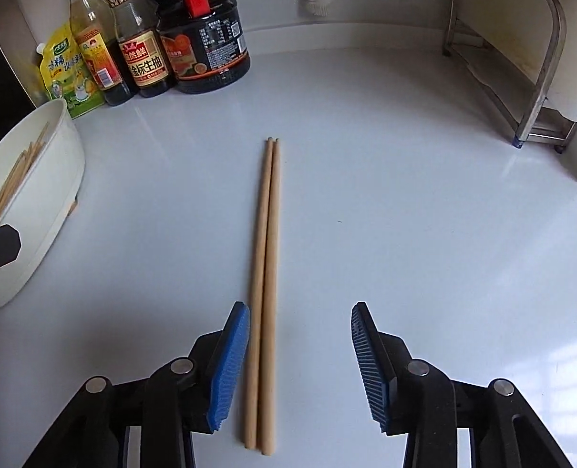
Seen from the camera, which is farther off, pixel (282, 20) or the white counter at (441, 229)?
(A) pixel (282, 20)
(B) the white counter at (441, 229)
A
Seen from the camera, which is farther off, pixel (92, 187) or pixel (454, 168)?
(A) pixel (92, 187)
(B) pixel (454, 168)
A
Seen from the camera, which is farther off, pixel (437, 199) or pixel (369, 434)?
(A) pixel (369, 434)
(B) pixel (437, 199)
B
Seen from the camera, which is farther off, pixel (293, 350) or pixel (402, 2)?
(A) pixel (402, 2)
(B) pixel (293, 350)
A
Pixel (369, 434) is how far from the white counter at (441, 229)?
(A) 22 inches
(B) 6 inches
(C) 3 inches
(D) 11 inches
B
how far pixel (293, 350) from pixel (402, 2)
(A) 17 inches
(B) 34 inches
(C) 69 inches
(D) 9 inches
A
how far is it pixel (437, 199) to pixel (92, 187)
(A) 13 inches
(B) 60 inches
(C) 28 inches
A
